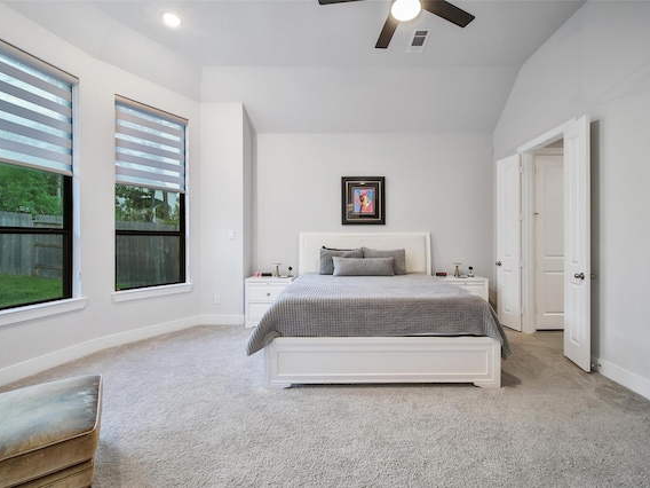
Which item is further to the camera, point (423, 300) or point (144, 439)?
point (423, 300)

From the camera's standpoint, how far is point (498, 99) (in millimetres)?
4027

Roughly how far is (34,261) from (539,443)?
3996 mm

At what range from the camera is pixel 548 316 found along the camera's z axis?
3708 millimetres

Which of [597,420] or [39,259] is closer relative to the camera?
[597,420]

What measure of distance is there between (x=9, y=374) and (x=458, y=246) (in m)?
4.98

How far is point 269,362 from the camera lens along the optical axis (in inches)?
89.2

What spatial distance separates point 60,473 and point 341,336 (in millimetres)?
1622

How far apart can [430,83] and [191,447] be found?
14.4 ft

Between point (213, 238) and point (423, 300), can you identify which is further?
point (213, 238)

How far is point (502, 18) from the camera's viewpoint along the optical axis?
294 cm

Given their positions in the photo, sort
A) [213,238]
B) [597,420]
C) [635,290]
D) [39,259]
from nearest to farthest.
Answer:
[597,420]
[635,290]
[39,259]
[213,238]

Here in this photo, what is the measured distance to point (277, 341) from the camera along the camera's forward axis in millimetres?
2256

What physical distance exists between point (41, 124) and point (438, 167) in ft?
14.9

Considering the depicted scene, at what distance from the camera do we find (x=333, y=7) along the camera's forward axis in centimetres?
278

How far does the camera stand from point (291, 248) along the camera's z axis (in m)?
4.46

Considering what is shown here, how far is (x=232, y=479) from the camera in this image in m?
1.42

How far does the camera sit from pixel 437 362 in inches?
89.5

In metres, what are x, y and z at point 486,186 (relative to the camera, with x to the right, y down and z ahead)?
(2.36, -0.84, 4.46)

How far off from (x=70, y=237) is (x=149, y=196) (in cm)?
94

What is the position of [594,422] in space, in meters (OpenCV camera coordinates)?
(1.64, 1.08, 1.87)

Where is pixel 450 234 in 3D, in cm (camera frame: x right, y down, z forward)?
(183, -14, 446)

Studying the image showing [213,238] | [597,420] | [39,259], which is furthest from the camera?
[213,238]
